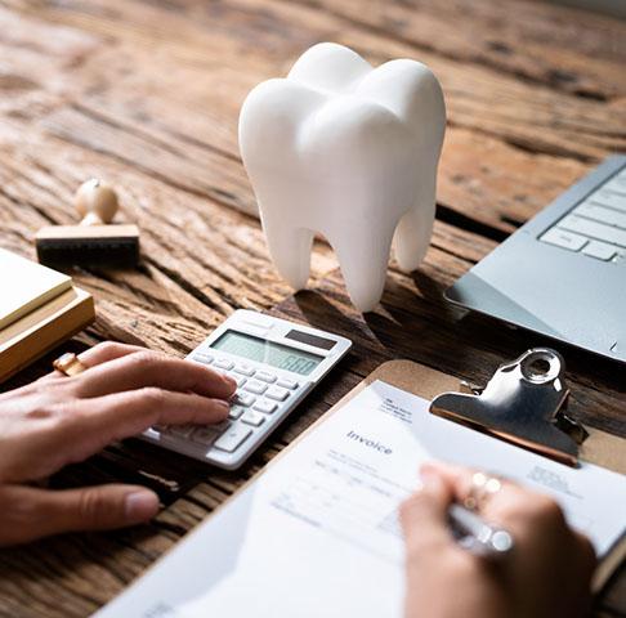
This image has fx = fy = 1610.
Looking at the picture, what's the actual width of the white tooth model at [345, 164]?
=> 127 mm.
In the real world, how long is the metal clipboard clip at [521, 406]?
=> 96 mm.
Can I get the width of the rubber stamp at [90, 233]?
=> 76 mm.
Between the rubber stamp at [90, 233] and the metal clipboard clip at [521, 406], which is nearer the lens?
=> The metal clipboard clip.
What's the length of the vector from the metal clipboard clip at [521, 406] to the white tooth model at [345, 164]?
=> 193 mm.
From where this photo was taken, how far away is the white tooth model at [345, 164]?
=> 1044 mm.
